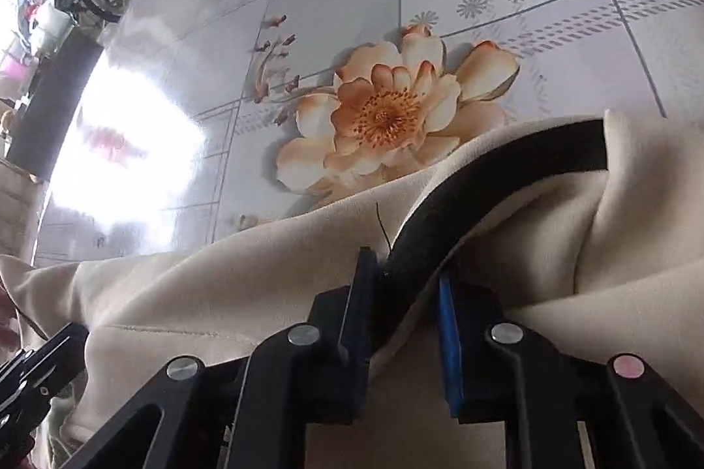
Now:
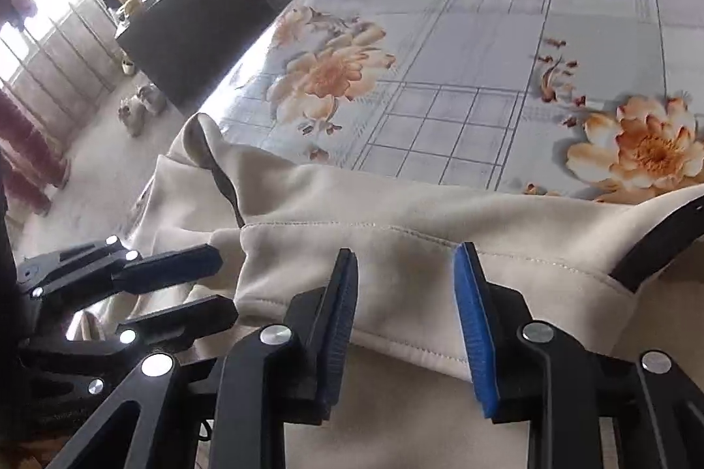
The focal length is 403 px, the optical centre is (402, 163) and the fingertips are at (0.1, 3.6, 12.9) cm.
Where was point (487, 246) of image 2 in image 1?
[186, 323]
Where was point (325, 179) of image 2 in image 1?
[87, 282]
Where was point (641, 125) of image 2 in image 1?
[363, 85]
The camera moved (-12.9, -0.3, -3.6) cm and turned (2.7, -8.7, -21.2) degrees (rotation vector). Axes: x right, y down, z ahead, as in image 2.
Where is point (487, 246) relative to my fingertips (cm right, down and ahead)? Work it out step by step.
Match in image 1: (186, 323)
Lens distortion: too large to triangulate
Estimated depth: about 17.5 cm
Right of the camera = (x - centre x) * depth / focal length = (487 - 402) * 17.5 / 403 = 3.7 cm
Down from the camera = (y - centre y) * depth / focal length = (246 - 163) * 17.5 / 403 = 3.6 cm
Offset = (right, down, depth) - fingertips = (3.7, 3.6, 17.5) - (0.1, 3.6, 12.9) = (3.6, 0.0, 4.6) cm
Between the fingers? no
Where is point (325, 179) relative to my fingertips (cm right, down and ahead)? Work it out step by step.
Match in image 1: (87, 282)
Lens distortion: too large to triangulate
Estimated depth: about 23.9 cm
Right of the camera = (x - centre x) * depth / focal length = (325 - 402) * 23.9 / 403 = -4.6 cm
Down from the camera = (y - centre y) * depth / focal length = (179 - 163) * 23.9 / 403 = 0.9 cm
Offset = (right, down, depth) - fingertips = (-4.6, 0.9, 23.9) - (0.1, 3.6, 12.9) = (-4.7, -2.7, 11.0) cm
Between the fingers? no
